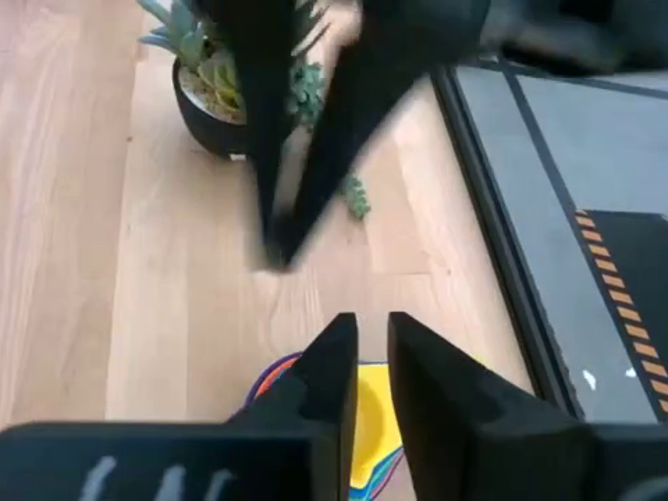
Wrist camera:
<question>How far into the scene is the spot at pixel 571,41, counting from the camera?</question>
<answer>about 4 in</answer>
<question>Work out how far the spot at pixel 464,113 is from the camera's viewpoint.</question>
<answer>about 18 in</answer>
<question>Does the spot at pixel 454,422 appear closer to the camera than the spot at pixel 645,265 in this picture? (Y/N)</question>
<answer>Y</answer>
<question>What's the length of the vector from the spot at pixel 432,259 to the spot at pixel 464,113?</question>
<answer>about 7 in</answer>
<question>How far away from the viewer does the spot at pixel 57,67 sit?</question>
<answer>about 14 in</answer>
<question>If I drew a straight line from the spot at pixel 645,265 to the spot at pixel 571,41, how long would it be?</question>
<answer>about 76 in</answer>
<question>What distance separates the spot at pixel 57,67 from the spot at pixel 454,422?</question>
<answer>about 17 in</answer>
